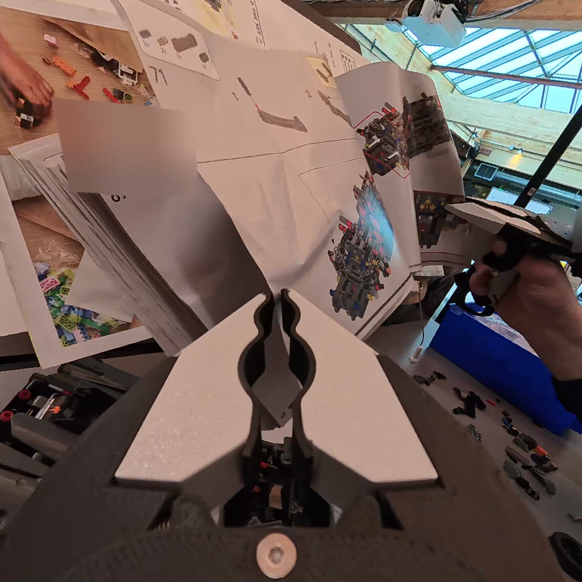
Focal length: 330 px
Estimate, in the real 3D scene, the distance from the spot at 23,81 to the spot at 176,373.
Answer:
19.1 cm.
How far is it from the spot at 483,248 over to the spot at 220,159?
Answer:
34.0 cm.
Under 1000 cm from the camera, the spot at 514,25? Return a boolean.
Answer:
True
